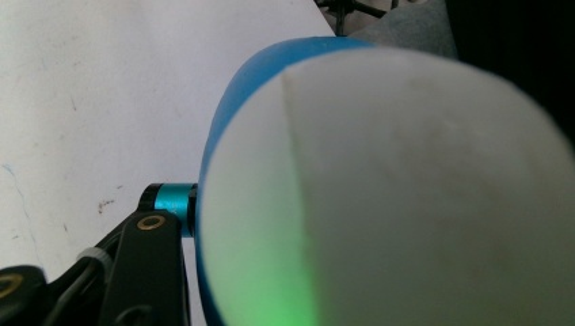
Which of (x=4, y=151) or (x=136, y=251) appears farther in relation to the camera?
(x=4, y=151)

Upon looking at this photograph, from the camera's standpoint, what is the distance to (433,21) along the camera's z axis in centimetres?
33.8

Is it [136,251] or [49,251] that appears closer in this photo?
[136,251]

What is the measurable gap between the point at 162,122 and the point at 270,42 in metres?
0.119

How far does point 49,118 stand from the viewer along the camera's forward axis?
25.3 cm

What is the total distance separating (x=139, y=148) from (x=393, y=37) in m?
0.300

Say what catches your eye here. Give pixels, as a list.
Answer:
- white cap (407, 190)

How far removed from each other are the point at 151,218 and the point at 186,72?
0.685ft

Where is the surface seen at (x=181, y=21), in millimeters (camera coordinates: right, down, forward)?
(-99, -132, 272)

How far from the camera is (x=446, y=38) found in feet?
1.078

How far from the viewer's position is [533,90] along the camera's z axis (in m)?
0.268

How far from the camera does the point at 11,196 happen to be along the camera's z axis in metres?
0.239

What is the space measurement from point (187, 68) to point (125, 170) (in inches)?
4.03

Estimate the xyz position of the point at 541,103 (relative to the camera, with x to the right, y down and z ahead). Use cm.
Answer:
(23.1, -5.4, 26.5)

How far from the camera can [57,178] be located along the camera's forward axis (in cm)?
24.1

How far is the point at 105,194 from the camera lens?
23.8 cm

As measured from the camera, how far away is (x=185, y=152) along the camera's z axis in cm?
24.4
